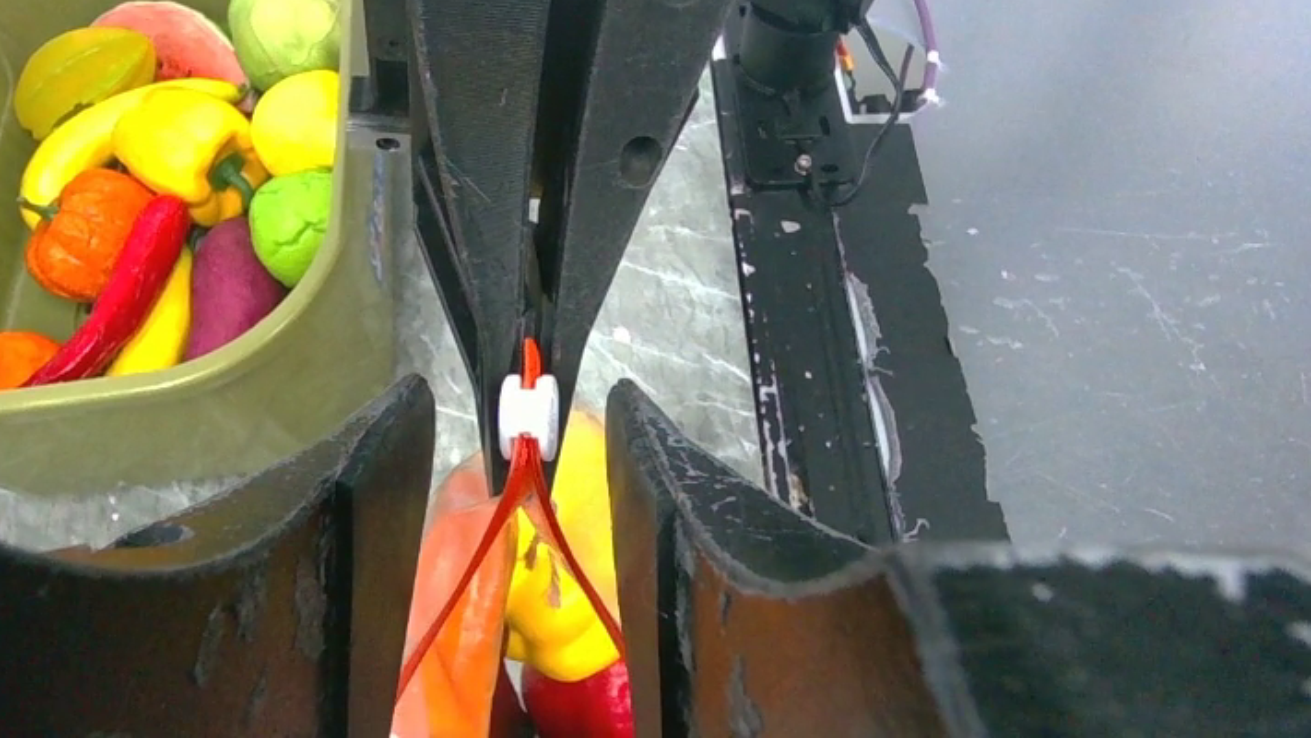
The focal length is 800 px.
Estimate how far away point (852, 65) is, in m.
0.549
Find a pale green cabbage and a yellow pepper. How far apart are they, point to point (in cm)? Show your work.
Pale green cabbage: at (283, 17), depth ≈ 48.0 cm
Yellow pepper: at (185, 137), depth ≈ 45.7 cm
Difference across the image ≈ 9.1 cm
Depth difference = 48.0 - 45.7 = 2.3 cm
Total distance = sqrt(difference across the image^2 + depth difference^2) = sqrt(9.1^2 + 2.3^2) = 9.4 cm
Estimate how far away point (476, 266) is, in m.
0.148
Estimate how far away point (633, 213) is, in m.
0.149
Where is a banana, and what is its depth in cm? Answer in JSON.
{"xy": [76, 148], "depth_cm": 48.4}
